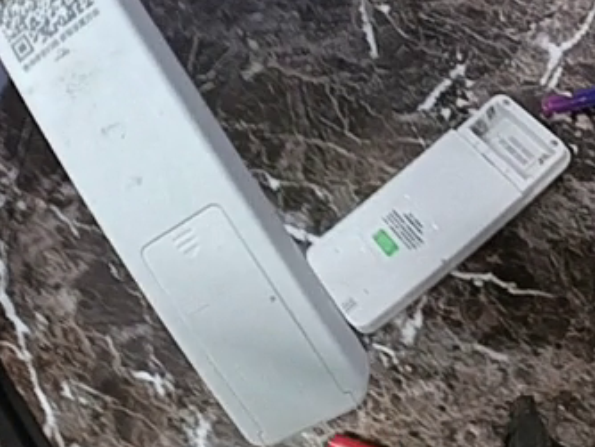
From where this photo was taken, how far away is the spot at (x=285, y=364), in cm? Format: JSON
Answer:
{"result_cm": 14.5}
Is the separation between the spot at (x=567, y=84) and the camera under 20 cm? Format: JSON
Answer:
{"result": false}
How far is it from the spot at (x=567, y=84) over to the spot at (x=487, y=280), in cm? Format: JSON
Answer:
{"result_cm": 11.6}
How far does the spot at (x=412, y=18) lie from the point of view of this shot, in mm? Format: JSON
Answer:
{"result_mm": 369}
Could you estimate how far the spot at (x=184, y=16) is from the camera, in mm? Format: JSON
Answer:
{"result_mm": 475}
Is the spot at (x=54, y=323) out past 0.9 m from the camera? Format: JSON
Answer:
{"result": false}
